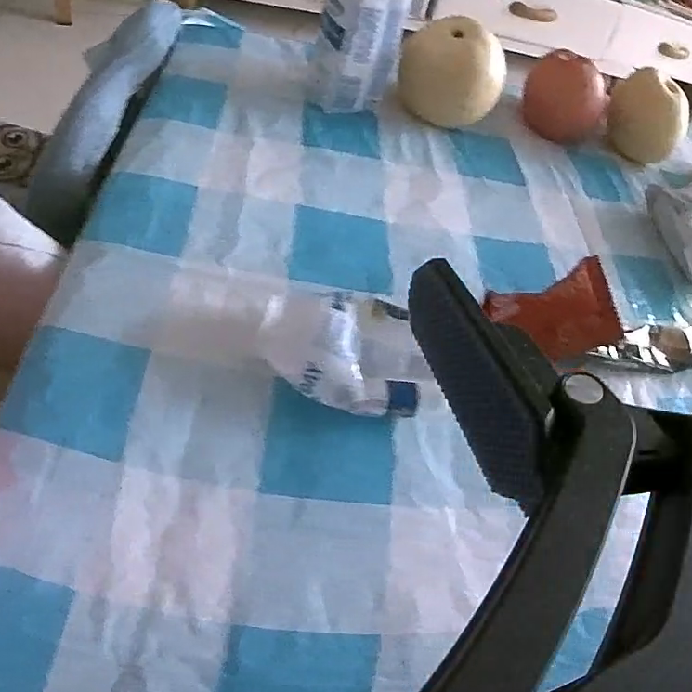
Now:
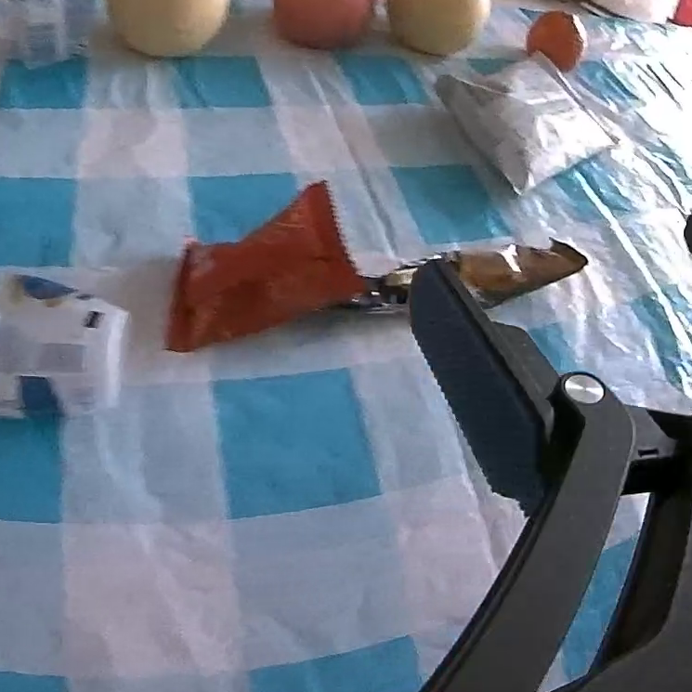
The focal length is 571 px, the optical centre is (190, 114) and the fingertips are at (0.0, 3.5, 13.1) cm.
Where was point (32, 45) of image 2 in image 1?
[339, 94]
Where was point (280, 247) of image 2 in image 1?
[570, 302]
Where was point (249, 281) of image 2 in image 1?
[546, 325]
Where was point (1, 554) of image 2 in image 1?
[340, 531]
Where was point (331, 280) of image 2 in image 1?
[601, 333]
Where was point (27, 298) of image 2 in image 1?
[389, 317]
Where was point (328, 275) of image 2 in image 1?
[600, 329]
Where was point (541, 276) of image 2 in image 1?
out of view
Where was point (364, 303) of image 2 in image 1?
[604, 354]
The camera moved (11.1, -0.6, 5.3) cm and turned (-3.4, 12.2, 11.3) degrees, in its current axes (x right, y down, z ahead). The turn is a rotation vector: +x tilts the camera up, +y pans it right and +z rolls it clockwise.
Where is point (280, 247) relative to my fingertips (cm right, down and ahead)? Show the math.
Same point in image 1: (570, 302)
Lens distortion: too large to triangulate
Depth ≈ 20.5 cm
Right of the camera = (x − centre x) × depth / focal length = (280 − 190) × 20.5 / 571 = 3.2 cm
Down from the camera = (y − centre y) × depth / focal length = (247 − 114) × 20.5 / 571 = 4.8 cm
Offset = (right, down, depth) − fingertips = (3.2, 4.8, 20.5) − (0.0, 3.5, 13.1) = (3.2, 1.3, 7.4) cm
Between the fingers? no
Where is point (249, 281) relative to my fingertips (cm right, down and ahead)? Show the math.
Same point in image 1: (546, 325)
Lens distortion: too large to triangulate
Depth ≈ 20.6 cm
Right of the camera ≈ 2.2 cm
Down from the camera ≈ 6.3 cm
Offset = (right, down, depth) − fingertips = (2.2, 6.3, 20.6) − (0.0, 3.5, 13.1) = (2.2, 2.8, 7.5) cm
Between the fingers? no
